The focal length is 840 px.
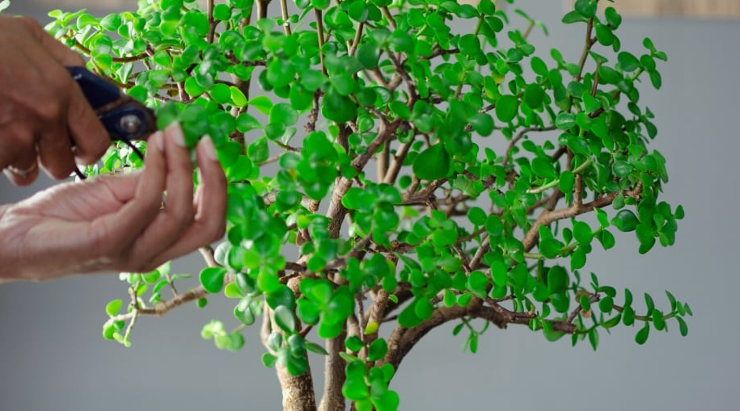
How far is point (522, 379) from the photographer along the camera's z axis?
2.34 metres

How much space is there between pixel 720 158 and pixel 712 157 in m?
0.03

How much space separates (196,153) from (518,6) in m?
1.86

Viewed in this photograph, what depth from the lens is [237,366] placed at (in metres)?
2.28

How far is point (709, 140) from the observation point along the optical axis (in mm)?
2415

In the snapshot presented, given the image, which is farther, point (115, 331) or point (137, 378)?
point (137, 378)

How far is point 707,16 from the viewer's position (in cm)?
243

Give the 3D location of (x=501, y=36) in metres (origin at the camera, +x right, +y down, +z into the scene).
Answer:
(0.37, -0.47, 2.36)

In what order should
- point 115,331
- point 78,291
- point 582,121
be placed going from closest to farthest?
point 582,121
point 115,331
point 78,291

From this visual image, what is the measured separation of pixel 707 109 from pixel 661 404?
857mm

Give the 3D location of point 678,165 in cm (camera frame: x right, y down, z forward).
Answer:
(88, -11, 240)

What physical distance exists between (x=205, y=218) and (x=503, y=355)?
5.78 feet

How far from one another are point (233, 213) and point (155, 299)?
0.58 m

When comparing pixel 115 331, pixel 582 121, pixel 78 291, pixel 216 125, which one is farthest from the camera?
pixel 78 291

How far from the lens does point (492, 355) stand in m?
2.33

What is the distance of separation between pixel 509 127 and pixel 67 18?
57cm

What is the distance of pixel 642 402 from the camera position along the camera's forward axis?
7.75 feet

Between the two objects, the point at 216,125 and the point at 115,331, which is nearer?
the point at 216,125

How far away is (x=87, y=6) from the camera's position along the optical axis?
2.28 meters

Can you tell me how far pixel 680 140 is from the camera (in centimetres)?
240

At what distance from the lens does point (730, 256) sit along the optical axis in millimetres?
2397

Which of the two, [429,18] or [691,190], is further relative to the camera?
[691,190]

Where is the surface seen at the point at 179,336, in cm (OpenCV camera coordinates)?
(-52, 35, 227)
